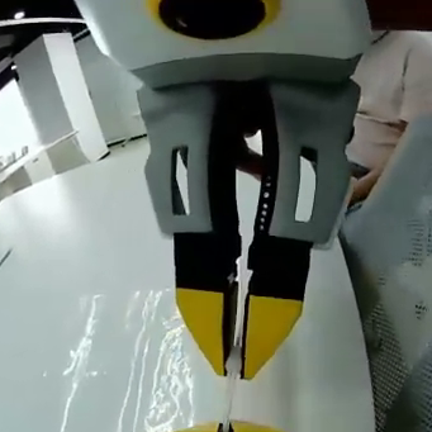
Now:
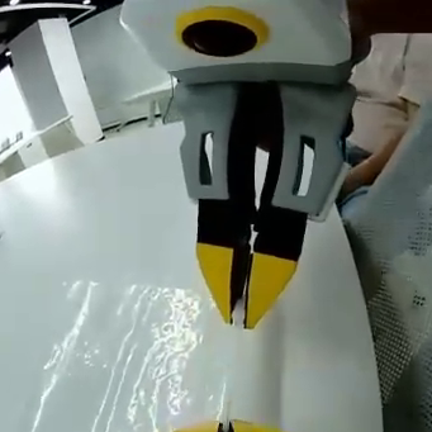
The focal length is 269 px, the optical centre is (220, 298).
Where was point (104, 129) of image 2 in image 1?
[109, 145]
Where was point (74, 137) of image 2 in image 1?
[79, 153]
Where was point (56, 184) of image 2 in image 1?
[63, 200]
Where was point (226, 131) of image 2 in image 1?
moved
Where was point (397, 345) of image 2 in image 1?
[397, 353]
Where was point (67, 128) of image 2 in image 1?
[73, 143]
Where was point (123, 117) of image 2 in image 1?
[127, 132]
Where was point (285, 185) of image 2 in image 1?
[284, 209]
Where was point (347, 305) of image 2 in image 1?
[348, 317]
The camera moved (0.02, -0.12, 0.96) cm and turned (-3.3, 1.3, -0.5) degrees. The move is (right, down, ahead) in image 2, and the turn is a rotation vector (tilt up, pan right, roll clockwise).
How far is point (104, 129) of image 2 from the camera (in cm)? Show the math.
In image 1: (109, 145)
Lens distortion: too large to triangulate
Estimated depth ≈ 381.1 cm
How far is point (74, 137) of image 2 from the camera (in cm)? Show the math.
In image 1: (79, 153)
Lens distortion: too large to triangulate
Estimated depth ≈ 299.9 cm
